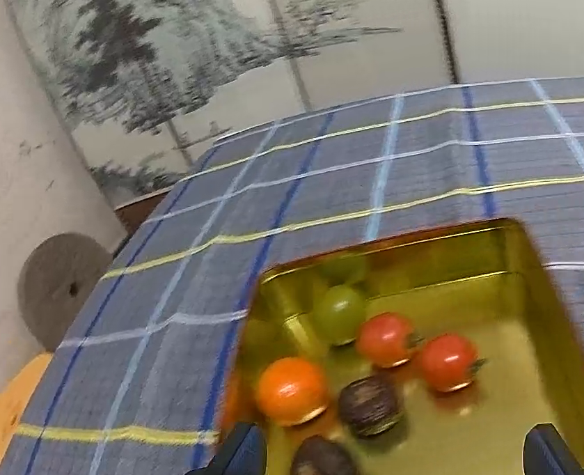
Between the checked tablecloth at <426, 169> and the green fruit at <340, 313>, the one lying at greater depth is the checked tablecloth.
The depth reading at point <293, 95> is 125 cm.
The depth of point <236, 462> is 9 cm.
